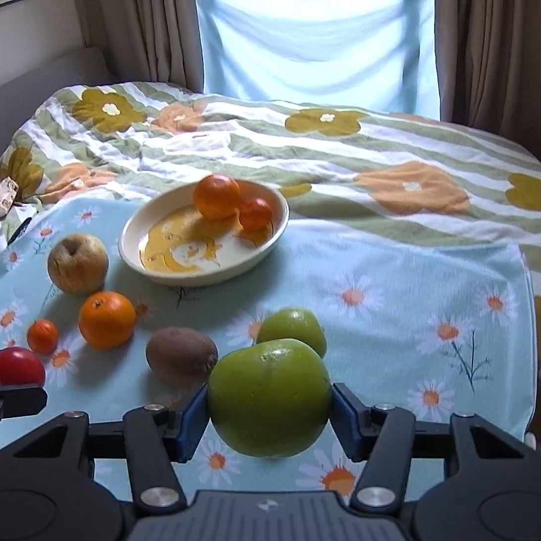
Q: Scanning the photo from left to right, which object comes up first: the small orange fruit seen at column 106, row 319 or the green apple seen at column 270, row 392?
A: the small orange fruit
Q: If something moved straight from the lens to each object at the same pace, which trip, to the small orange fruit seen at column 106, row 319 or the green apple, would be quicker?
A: the green apple
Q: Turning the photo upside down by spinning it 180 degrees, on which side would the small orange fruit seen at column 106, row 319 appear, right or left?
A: right
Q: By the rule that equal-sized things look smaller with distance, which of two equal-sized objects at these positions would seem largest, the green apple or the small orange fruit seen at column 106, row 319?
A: the green apple
